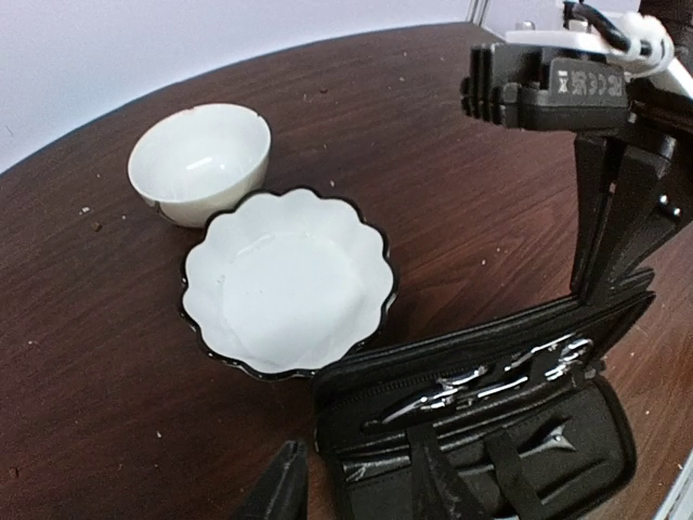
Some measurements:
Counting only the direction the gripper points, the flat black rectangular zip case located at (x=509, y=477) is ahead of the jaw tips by 6.3cm.
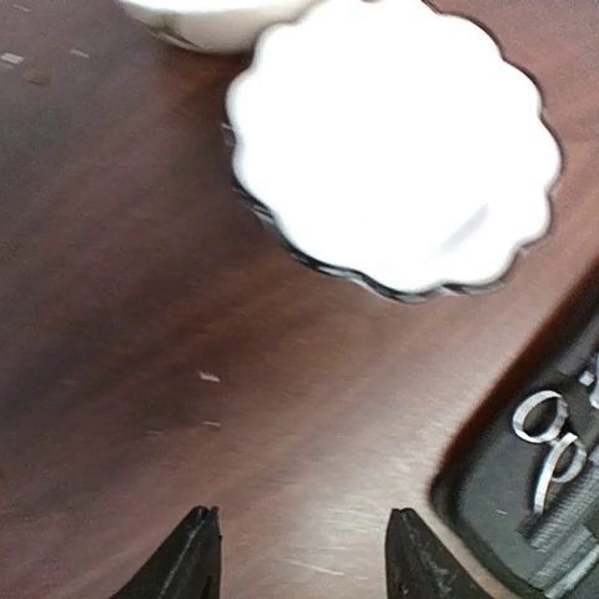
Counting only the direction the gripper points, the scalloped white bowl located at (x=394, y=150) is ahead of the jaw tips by 9.9cm.
